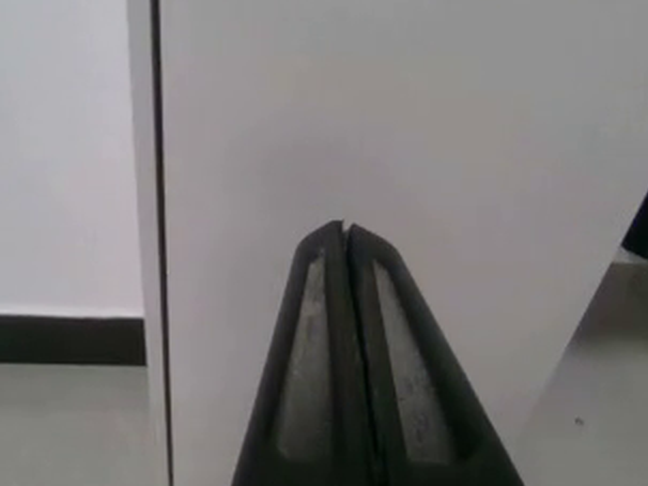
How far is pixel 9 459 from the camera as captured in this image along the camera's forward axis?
669mm

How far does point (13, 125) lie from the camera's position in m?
0.59

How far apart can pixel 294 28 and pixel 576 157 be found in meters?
0.15

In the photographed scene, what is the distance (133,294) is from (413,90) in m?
0.50

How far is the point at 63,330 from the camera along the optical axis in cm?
73.6

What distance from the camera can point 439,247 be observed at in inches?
14.12

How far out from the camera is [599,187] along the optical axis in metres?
0.35

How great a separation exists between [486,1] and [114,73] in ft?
1.25

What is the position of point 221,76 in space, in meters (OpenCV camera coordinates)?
(-0.041, -0.066, 0.278)

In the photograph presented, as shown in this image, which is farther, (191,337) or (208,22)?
(191,337)

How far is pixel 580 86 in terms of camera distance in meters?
0.31

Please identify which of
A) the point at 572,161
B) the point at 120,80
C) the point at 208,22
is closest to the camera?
the point at 208,22

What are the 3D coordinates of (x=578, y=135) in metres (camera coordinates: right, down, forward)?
(0.116, -0.049, 0.328)

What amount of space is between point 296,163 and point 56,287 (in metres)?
0.49

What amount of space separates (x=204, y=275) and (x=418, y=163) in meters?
0.12

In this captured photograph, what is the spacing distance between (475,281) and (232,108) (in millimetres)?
168

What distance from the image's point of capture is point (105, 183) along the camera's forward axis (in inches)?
25.20

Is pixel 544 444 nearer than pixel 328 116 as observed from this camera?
No

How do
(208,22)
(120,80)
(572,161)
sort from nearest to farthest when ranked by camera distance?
1. (208,22)
2. (572,161)
3. (120,80)

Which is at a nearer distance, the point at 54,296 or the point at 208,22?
the point at 208,22

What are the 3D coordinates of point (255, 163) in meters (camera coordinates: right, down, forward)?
(-0.031, -0.035, 0.308)

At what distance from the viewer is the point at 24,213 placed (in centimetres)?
65.1

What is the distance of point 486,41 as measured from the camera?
0.29 meters
